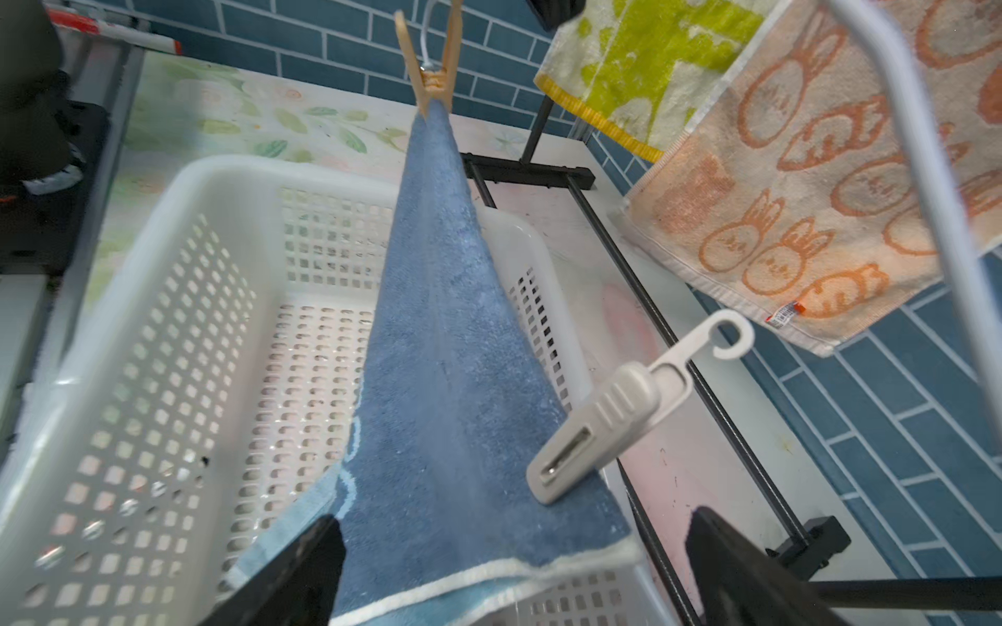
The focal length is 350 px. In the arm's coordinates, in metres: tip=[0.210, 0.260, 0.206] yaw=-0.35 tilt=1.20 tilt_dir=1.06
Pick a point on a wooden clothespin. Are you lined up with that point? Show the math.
Wooden clothespin: at (433, 83)
Going straight down, the gripper lands at: (397, 596)
Error right in the picture ≈ -0.054 m, after correcting for the viewing angle (in raw pixels, the point is right of the landing spot)
Error up in the picture ≈ 0.202 m
Picture right, in the arm's axes = (cos(yaw), sin(yaw)) = (cos(-0.35), sin(-0.35)) = (0.939, -0.343)
Picture up, in the arm's axes = (-sin(yaw), cos(yaw)) = (0.343, 0.939)
Move = error right × picture right + error up × picture up = -0.054 × (0.939, -0.343) + 0.202 × (0.343, 0.939) = (0.019, 0.208) m
New position = tip + move = (0.210, 0.260) + (0.019, 0.208) = (0.229, 0.468) m
Distance to move = √(0.019² + 0.208²) = 0.209 m
Lined up (within 0.02 m)? 0.209 ≥ 0.02, so no
